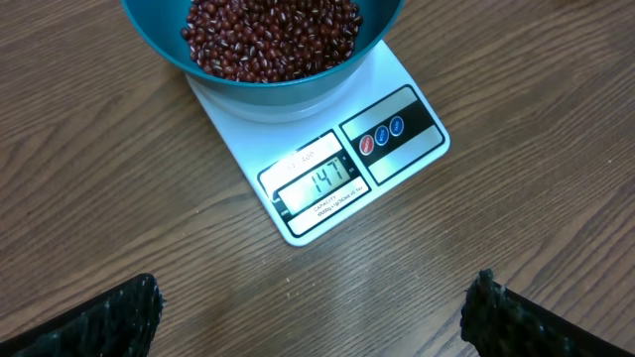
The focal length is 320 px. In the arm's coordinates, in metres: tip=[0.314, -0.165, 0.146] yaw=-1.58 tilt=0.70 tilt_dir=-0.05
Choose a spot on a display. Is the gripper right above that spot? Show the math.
Display: at (327, 177)
Spot straight below the gripper: (311, 273)
Error right in the image ≈ 0.011 m
Error up in the image ≈ 0.071 m
Image right, in the arm's axes = (cos(yaw), sin(yaw)) = (cos(-1.58), sin(-1.58)) = (-0.009, -1.000)
Image up, in the arm's axes = (-sin(yaw), cos(yaw)) = (1.000, -0.009)
Move = error right × image right + error up × image up = 0.011 × (-0.009, -1.000) + 0.071 × (1.000, -0.009) = (0.071, -0.012) m
New position = tip + move = (0.314, -0.165) + (0.071, -0.012) = (0.385, -0.177) m
Distance to move = √(0.071² + (-0.012)²) = 0.072 m
Lined up (within 0.02 m)? 0.072 ≥ 0.02, so no
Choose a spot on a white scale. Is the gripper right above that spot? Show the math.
White scale: at (349, 142)
Spot straight below the gripper: (311, 273)
Error right in the image ≈ 0.028 m
Error up in the image ≈ 0.097 m
Image right, in the arm's axes = (cos(yaw), sin(yaw)) = (cos(-1.58), sin(-1.58)) = (-0.009, -1.000)
Image up, in the arm's axes = (-sin(yaw), cos(yaw)) = (1.000, -0.009)
Move = error right × image right + error up × image up = 0.028 × (-0.009, -1.000) + 0.097 × (1.000, -0.009) = (0.097, -0.029) m
New position = tip + move = (0.314, -0.165) + (0.097, -0.029) = (0.411, -0.194) m
Distance to move = √(0.097² + (-0.029)²) = 0.101 m
Lined up (within 0.02 m)? 0.101 ≥ 0.02, so no
